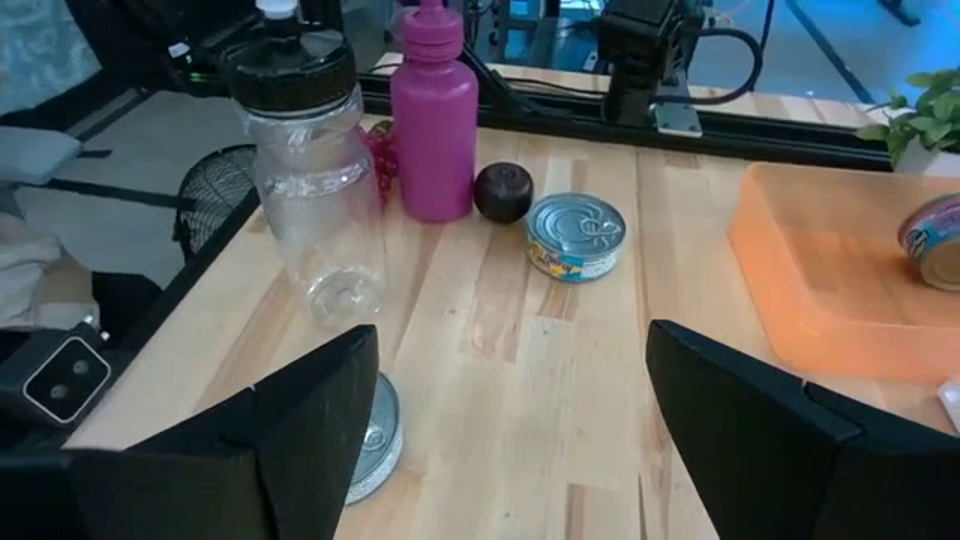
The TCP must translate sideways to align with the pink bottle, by 0.045 m left.
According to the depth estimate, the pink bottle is 0.388 m from the camera.
